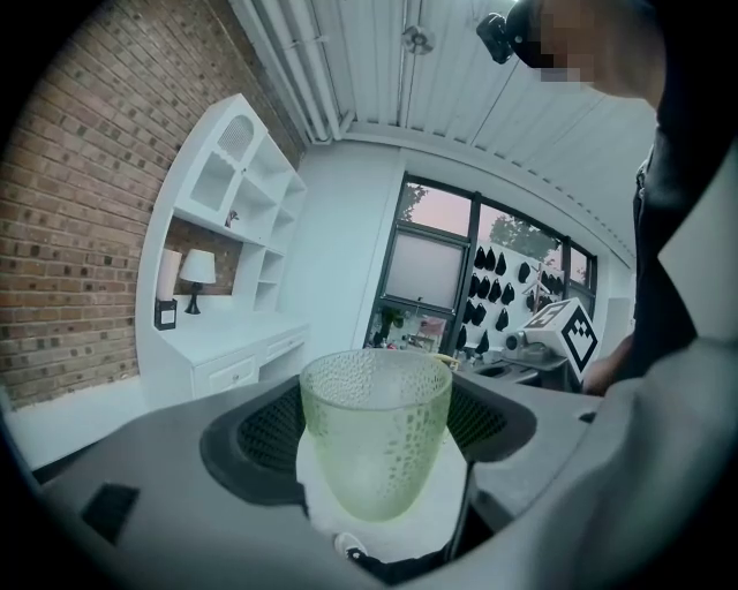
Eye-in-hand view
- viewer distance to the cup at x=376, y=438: 0.05 metres
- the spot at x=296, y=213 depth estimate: 1.37 metres
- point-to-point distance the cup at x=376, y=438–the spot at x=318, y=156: 2.20 metres
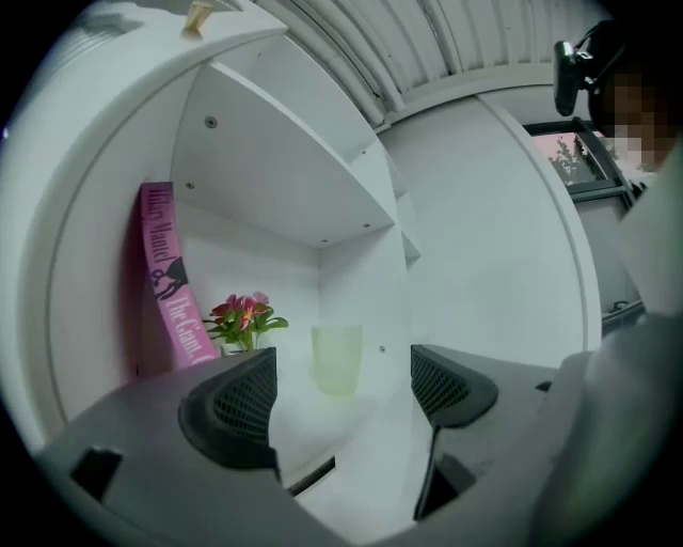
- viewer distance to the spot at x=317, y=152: 0.16 metres
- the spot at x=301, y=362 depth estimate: 0.36 metres
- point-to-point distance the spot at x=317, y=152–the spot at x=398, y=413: 0.49 metres
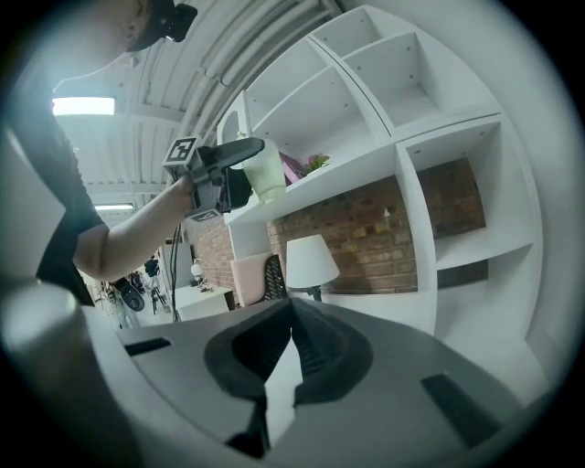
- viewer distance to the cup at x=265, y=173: 0.23 metres
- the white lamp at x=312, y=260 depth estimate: 0.46 metres
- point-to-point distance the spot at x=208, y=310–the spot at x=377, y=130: 1.71 metres
